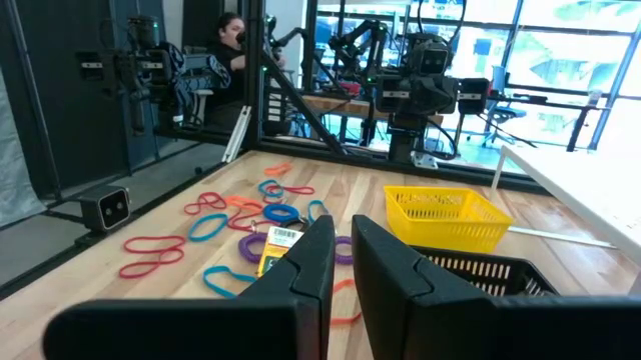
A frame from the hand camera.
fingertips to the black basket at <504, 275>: 31 centimeters
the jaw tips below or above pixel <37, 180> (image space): below
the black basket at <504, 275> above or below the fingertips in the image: below
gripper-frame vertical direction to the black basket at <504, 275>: down
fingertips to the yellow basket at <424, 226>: 34 centimeters
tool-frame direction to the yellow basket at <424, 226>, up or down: down
